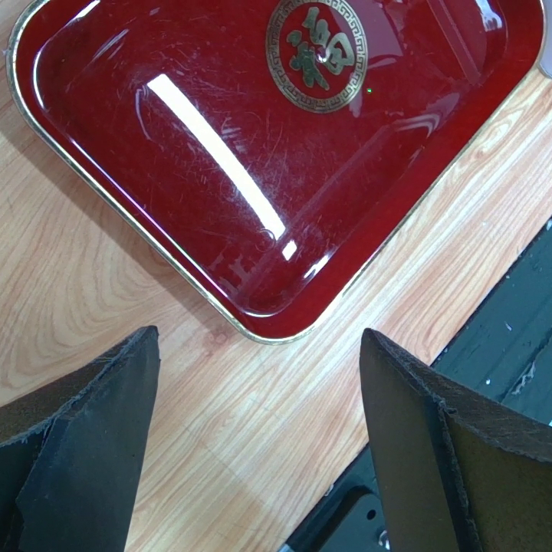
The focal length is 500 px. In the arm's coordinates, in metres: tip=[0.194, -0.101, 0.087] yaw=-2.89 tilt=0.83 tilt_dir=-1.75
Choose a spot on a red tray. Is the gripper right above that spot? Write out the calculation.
Red tray: pixel (263, 121)
Going straight down, the gripper lands at: (184, 298)
Gap right in the image ≈ 0.037 m
Gap up in the image ≈ 0.079 m
Image right, in the arm's axes = (cos(yaw), sin(yaw)) = (cos(-2.89), sin(-2.89)) = (-0.969, -0.249)
Image up, in the arm's axes = (-sin(yaw), cos(yaw)) = (0.249, -0.969)
Move = gap right · image right + gap up · image up = 0.037 · (-0.969, -0.249) + 0.079 · (0.249, -0.969) = (-0.016, -0.086) m
Goal = tip + move = (0.194, -0.101) + (-0.016, -0.086) = (0.178, -0.187) m
Distance to move = √((-0.016)² + (-0.086)²) = 0.087 m
Lined up (within 0.02 m)? 0.087 ≥ 0.02, so no
